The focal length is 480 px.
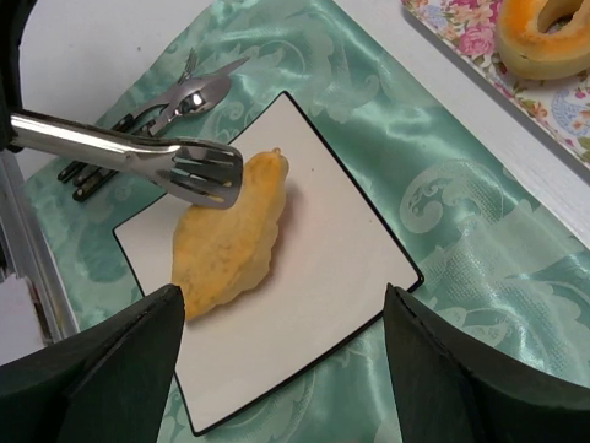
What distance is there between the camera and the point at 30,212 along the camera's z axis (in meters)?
0.56

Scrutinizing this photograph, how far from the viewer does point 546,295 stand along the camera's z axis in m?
0.32

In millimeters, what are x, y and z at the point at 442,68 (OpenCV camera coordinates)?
(124, -129, 407)

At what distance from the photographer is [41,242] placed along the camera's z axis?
21.11 inches

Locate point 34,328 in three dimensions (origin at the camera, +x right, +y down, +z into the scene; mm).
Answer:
(-270, 111, 495)

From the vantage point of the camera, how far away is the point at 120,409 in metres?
0.10

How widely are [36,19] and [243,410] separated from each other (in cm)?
61.3

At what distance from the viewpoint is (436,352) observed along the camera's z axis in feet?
0.32

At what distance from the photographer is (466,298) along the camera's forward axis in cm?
33.6

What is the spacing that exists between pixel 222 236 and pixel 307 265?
71 millimetres

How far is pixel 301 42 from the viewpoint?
46.7 cm

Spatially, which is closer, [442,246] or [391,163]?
[442,246]

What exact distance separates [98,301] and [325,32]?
338mm

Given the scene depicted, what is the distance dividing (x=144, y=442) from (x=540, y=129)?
1.159 ft

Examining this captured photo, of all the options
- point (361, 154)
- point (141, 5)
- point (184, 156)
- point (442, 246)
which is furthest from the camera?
point (141, 5)

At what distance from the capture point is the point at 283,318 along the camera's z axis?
1.241ft

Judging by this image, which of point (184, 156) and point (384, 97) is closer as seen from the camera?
point (184, 156)

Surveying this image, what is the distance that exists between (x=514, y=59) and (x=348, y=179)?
0.491 feet

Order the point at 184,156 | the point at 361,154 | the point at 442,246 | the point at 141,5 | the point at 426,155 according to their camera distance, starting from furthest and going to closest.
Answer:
the point at 141,5
the point at 361,154
the point at 426,155
the point at 442,246
the point at 184,156

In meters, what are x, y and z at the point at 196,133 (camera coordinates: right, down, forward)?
(-0.099, -0.088, 0.490)

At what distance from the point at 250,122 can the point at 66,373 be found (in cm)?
40.2

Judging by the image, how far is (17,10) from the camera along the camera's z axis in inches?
14.03

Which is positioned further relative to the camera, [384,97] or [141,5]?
[141,5]
